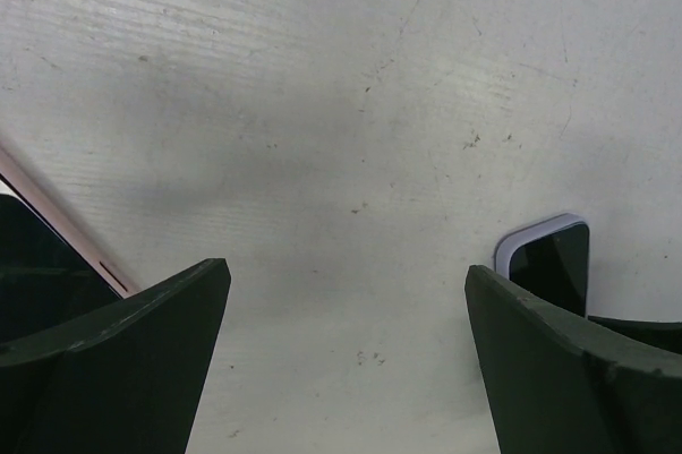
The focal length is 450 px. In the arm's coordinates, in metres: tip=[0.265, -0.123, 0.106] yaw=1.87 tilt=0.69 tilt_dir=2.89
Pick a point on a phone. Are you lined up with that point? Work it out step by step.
Phone: at (542, 256)
Going straight down, the gripper lands at: (281, 203)
Offset right in the picture ≈ 0.176 m
Offset up in the picture ≈ -0.054 m
Picture right, in the arm's axes = (cos(yaw), sin(yaw)) = (cos(1.87), sin(1.87)) = (-0.295, 0.956)
Picture up, in the arm's axes = (-sin(yaw), cos(yaw)) = (-0.956, -0.295)
Move = offset right × picture right + offset up × picture up = 0.176 × (-0.295, 0.956) + (-0.054) × (-0.956, -0.295) = (0.000, 0.184) m
Goal = tip + move = (0.265, -0.123) + (0.000, 0.184) = (0.265, 0.061) m
Length of the move = √(0.000² + 0.184²) = 0.184 m
Lined up (within 0.02 m)? 0.184 ≥ 0.02, so no
